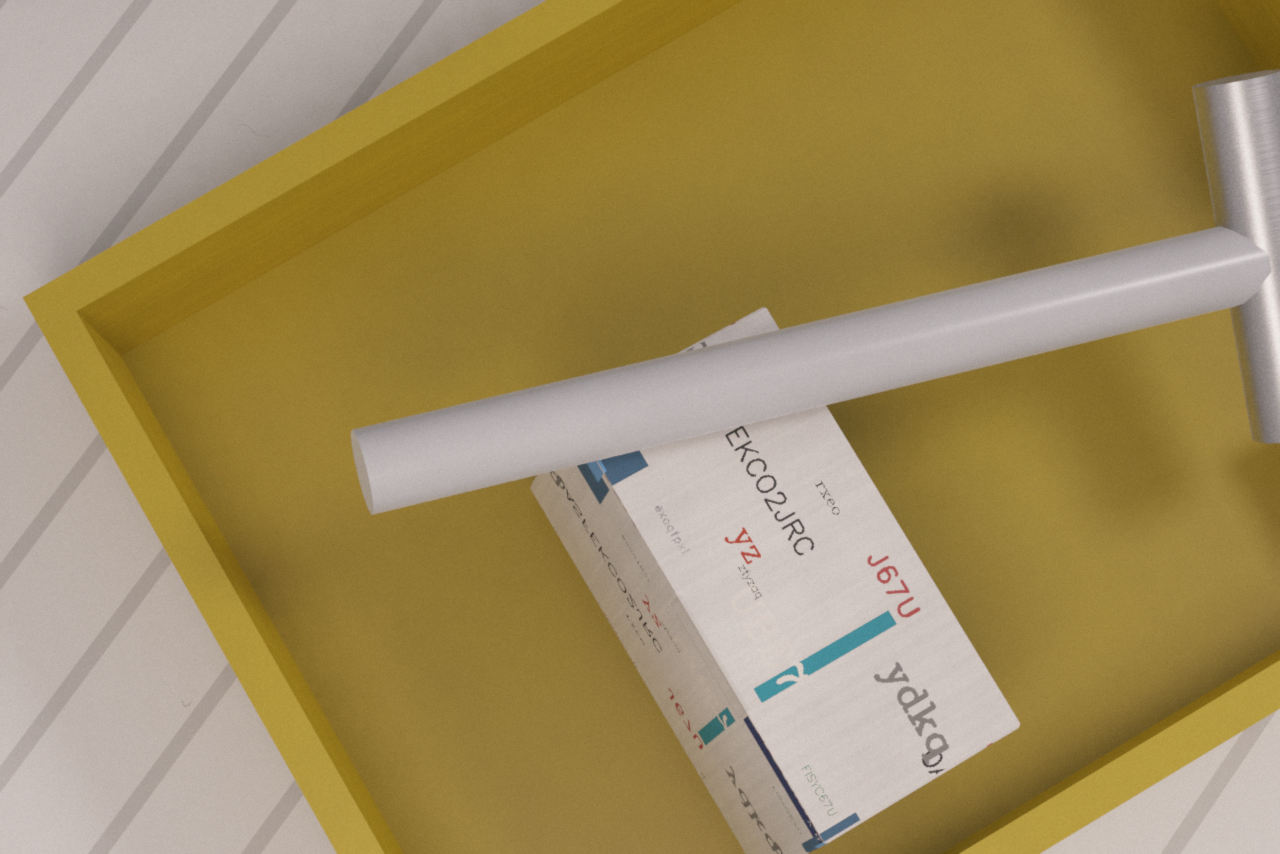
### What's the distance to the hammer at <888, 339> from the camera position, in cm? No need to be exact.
81 centimetres

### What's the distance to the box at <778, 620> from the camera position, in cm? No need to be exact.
81 centimetres

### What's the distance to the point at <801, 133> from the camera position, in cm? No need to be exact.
93 centimetres

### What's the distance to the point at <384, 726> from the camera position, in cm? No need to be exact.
90 centimetres

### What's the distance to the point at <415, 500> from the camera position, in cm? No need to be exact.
79 centimetres

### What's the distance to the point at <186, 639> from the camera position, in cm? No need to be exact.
91 centimetres

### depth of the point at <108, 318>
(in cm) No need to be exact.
88 centimetres

